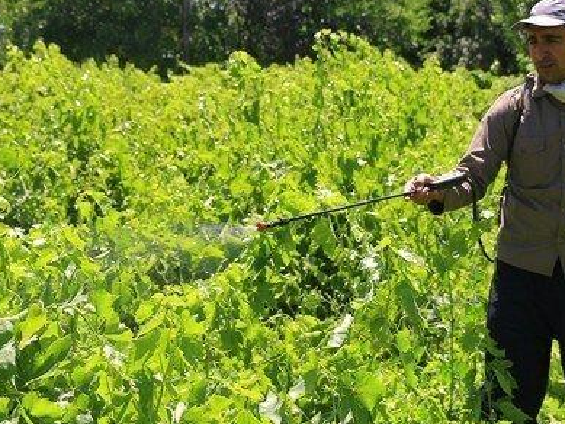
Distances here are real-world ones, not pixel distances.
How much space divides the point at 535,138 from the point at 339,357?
105 centimetres

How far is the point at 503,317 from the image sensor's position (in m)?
3.87

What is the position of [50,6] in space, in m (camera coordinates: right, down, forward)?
(-6.22, -5.50, 31.10)

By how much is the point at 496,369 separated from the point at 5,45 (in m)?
29.7

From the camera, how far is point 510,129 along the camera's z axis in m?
3.85

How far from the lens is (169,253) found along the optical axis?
14.7 ft

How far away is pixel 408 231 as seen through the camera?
4883 millimetres

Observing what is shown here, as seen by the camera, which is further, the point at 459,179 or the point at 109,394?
the point at 459,179

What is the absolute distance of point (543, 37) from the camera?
12.2ft

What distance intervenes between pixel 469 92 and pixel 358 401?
26.2 ft

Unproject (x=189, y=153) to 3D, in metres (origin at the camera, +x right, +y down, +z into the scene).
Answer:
(-0.54, -0.34, 6.77)

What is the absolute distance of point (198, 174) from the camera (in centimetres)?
650

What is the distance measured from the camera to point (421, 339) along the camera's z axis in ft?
12.5

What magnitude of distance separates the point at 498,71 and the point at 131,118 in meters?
21.6

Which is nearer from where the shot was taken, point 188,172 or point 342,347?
point 342,347

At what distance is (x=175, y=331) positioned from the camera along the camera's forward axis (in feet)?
9.04

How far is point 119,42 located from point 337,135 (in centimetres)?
2460

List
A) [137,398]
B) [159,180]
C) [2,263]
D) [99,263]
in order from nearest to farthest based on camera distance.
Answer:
[137,398] < [2,263] < [99,263] < [159,180]

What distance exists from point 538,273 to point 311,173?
2.24m

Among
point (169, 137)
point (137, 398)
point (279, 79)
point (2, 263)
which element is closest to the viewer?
point (137, 398)

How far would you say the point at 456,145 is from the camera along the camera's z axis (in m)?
6.79

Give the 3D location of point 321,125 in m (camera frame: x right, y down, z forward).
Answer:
(0.24, -0.54, 7.26)

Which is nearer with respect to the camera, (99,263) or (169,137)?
(99,263)
